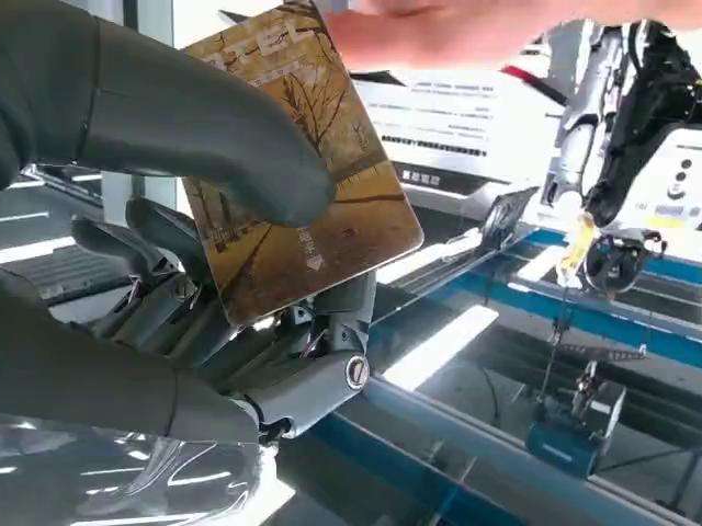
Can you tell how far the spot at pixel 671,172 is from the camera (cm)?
I'd say 154.5 centimeters.

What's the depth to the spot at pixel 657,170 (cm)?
It's 154.7 centimeters away.

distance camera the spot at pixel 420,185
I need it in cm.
It's 759.6 centimeters away.

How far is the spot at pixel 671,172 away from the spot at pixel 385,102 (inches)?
Around 256.7 inches, point to point.

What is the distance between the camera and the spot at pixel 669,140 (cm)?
150.7 centimeters from the camera.

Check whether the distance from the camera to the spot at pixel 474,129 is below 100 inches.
no

